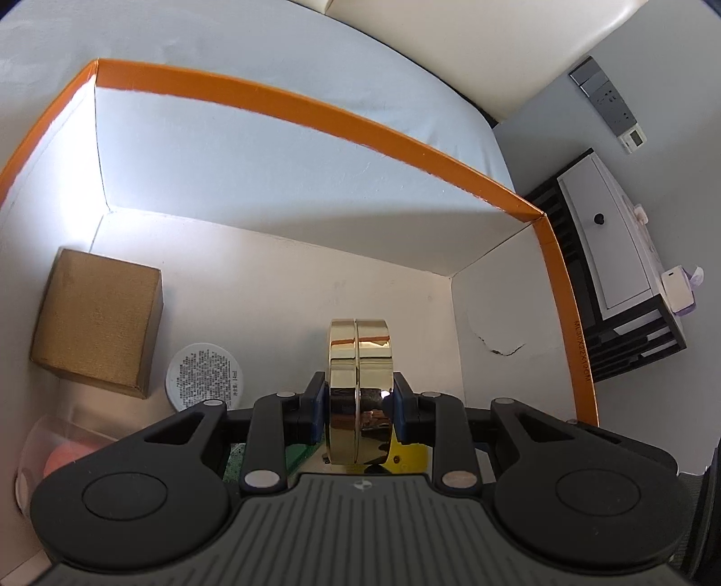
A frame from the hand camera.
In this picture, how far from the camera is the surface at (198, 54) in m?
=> 0.272 m
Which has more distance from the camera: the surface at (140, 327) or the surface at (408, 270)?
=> the surface at (408, 270)
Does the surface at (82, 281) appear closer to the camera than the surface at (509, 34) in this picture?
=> yes
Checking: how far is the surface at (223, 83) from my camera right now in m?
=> 0.116 m
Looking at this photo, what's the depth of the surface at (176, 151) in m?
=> 0.145 m
